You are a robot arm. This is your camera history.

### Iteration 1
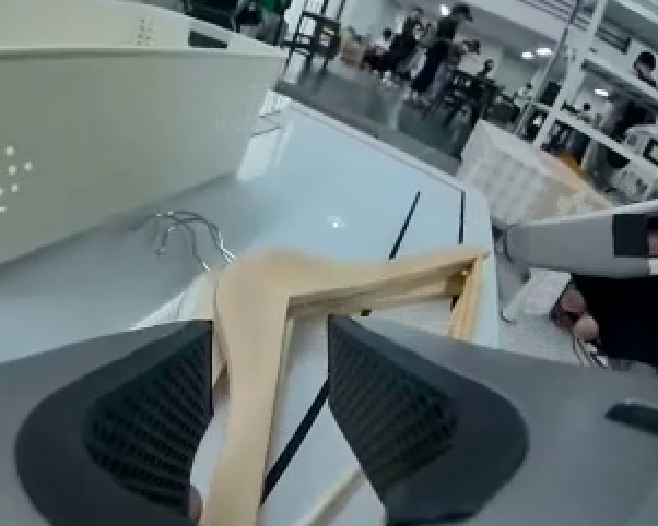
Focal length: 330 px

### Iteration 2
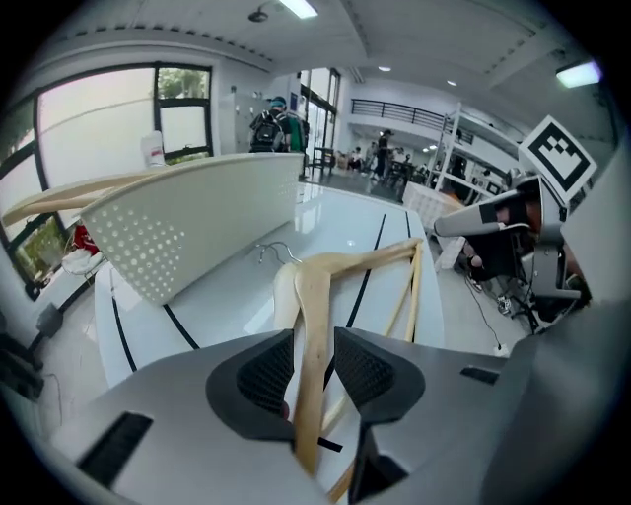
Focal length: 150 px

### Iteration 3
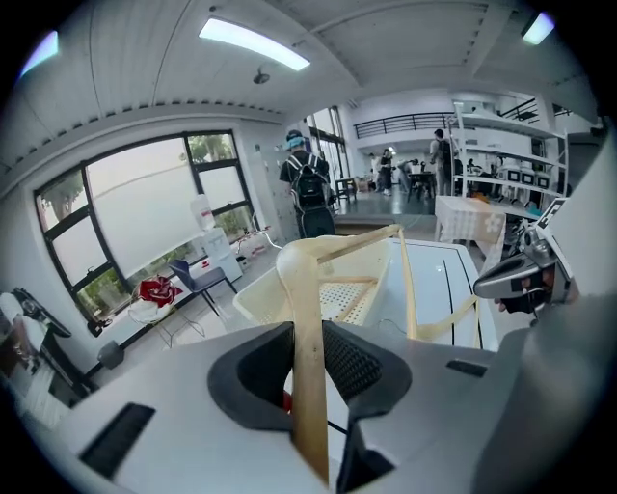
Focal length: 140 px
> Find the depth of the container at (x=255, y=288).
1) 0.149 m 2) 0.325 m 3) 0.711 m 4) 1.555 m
2
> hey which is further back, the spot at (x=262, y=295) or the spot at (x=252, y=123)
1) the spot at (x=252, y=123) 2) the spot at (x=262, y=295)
1
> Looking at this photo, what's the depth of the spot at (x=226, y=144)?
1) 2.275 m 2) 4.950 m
1
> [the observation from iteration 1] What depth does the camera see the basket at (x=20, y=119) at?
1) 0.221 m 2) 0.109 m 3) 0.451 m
2
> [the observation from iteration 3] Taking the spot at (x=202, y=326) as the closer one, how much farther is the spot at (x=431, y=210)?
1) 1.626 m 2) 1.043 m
2
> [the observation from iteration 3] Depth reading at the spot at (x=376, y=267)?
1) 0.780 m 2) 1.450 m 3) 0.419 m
3
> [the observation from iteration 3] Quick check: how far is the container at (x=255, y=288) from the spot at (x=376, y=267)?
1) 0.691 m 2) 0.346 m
2
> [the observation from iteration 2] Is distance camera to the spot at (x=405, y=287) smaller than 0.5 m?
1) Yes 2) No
1
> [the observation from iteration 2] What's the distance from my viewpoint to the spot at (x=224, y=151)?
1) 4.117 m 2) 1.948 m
2
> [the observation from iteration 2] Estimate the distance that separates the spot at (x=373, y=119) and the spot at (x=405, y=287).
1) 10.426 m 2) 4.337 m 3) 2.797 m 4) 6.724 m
4
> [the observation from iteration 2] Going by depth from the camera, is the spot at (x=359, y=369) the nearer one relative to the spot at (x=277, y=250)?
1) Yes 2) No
1
